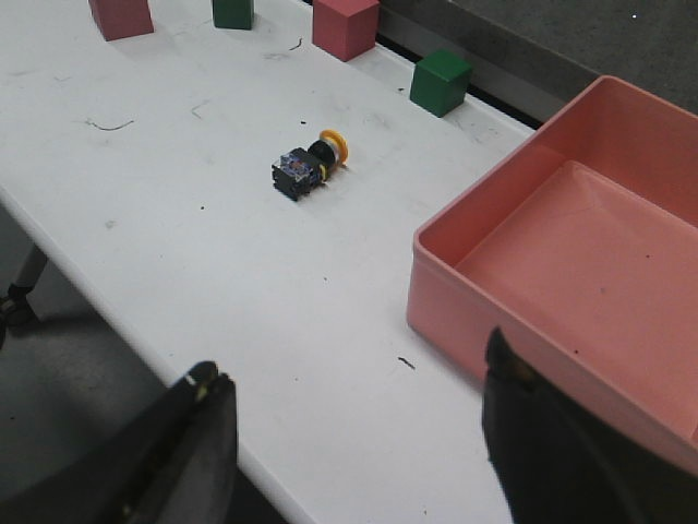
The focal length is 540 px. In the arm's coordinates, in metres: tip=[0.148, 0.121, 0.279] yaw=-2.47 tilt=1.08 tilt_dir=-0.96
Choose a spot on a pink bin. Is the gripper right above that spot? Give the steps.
Pink bin: pixel (568, 250)
Going straight down, the gripper lands: below the picture
Error right in the picture ≈ 0.230 m
Error up in the picture ≈ 0.280 m
Picture right, in the arm's axes = (cos(yaw), sin(yaw)) = (cos(-2.47), sin(-2.47)) = (-0.783, -0.622)
Picture up, in the arm's axes = (-sin(yaw), cos(yaw)) = (0.622, -0.783)
Move = error right × picture right + error up × picture up = 0.230 × (-0.783, -0.622) + 0.280 × (0.622, -0.783) = (-0.006, -0.362) m
Goal = tip + move = (0.148, 0.121) + (-0.006, -0.362) = (0.142, -0.241) m
Length of the move = √((-0.006)² + (-0.362)²) = 0.362 m
Lined up (within 0.02 m)? 0.362 ≥ 0.02, so no
